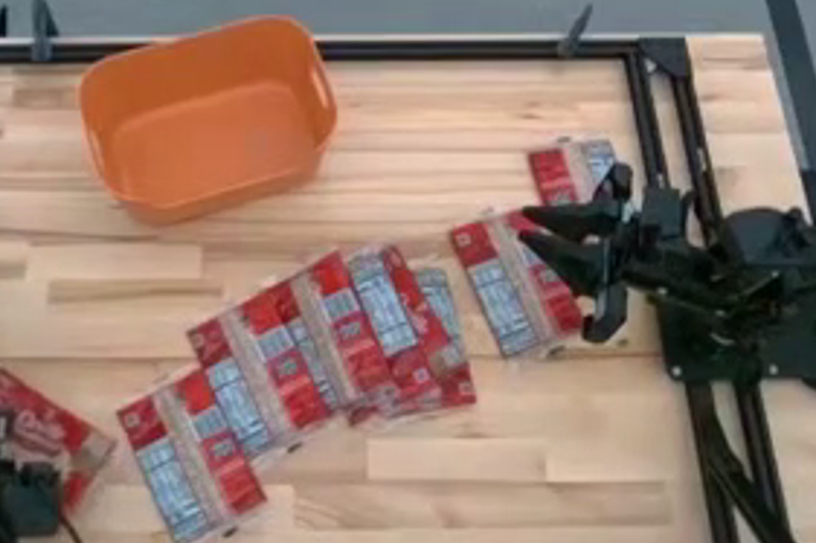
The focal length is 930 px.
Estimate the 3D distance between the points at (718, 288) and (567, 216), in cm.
14.6
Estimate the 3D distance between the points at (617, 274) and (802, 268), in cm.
17.2
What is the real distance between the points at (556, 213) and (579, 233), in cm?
4.1
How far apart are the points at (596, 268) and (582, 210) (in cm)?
7.1
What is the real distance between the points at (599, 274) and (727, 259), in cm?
10.5
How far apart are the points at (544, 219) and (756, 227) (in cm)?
18.3
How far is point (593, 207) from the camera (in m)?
0.863
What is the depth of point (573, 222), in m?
0.878
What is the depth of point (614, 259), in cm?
83.8
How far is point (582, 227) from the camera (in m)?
0.883
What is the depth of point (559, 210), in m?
0.869
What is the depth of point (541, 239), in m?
0.848
